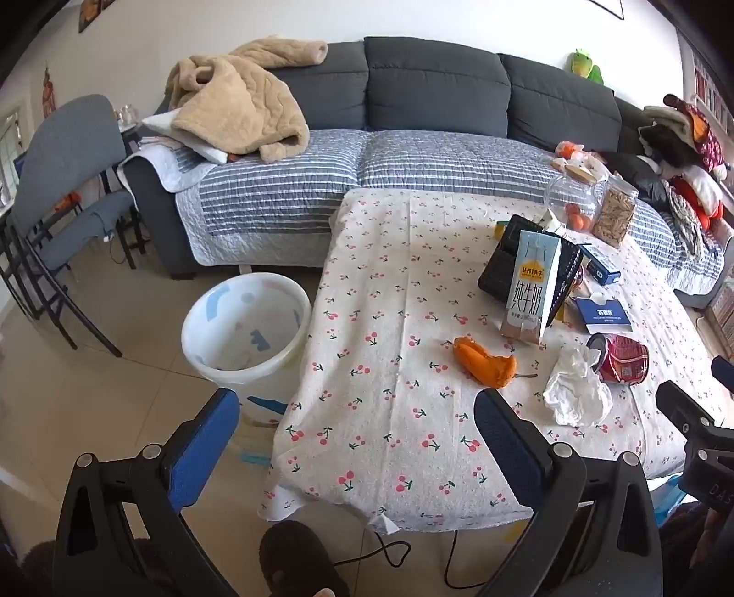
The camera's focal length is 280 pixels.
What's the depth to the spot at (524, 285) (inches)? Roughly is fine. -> 10 in
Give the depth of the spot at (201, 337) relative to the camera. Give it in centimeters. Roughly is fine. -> 36 cm
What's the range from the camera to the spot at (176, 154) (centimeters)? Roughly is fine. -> 62 cm
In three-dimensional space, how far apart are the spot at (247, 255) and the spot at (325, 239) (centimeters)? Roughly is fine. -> 24 cm
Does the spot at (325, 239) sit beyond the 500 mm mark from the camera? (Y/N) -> Y
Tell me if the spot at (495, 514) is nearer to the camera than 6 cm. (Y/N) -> N
